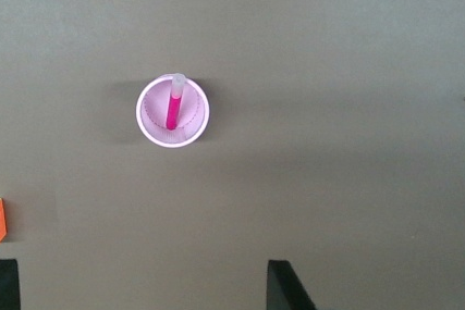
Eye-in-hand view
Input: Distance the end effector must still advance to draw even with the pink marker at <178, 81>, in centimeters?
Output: 35.2 cm ahead.
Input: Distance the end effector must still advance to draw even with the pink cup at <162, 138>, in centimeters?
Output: 39.5 cm ahead.
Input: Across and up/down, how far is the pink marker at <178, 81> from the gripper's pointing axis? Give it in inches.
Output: Move 0.8 in to the right and 3.4 in up.
